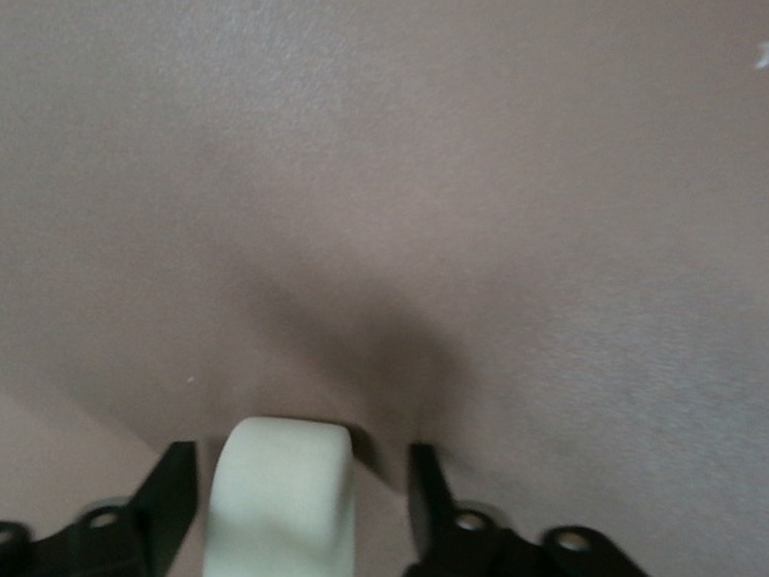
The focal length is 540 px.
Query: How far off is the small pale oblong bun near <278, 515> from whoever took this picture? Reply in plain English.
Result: Close to 12.0 cm.
